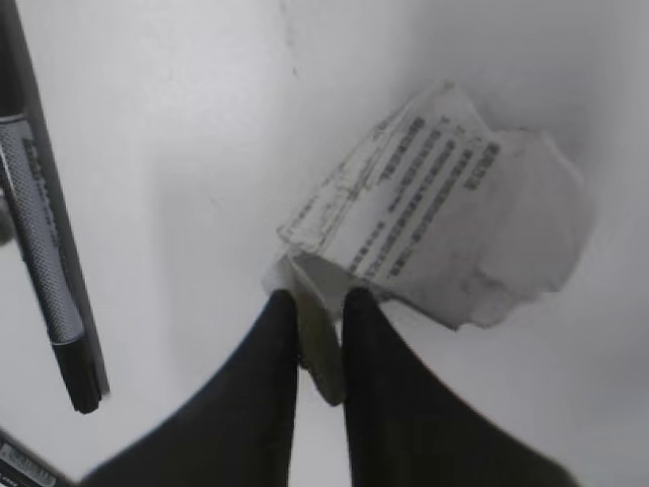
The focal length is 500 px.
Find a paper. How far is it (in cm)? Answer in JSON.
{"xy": [437, 218], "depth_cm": 10.9}
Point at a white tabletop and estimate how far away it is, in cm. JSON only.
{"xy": [172, 122], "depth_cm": 12.0}
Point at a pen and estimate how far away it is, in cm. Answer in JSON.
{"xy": [45, 222], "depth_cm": 12.6}
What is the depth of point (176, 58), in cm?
11.4
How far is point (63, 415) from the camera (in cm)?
16.0
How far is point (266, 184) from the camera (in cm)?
12.7
